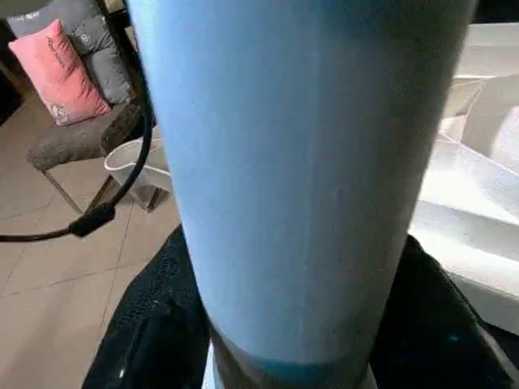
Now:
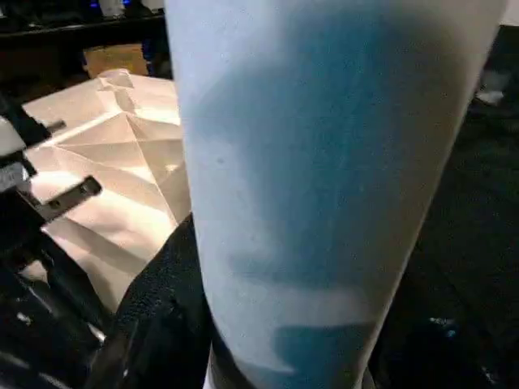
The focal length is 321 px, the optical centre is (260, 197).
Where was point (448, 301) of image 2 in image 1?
on the gripper
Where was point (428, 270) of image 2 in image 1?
on the gripper
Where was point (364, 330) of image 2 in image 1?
on the gripper
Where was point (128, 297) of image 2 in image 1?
on the gripper
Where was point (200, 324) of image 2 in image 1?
on the gripper
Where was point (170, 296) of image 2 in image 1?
on the gripper
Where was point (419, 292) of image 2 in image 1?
on the gripper
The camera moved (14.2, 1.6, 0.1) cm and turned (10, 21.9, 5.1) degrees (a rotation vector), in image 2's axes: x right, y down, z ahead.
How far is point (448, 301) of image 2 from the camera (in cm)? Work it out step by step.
In image 1: it moves with the camera, so can't triangulate
Depth by eye ≈ 6.5 cm
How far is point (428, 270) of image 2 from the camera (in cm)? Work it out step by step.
In image 1: it moves with the camera, so can't triangulate
Depth by eye ≈ 7.3 cm
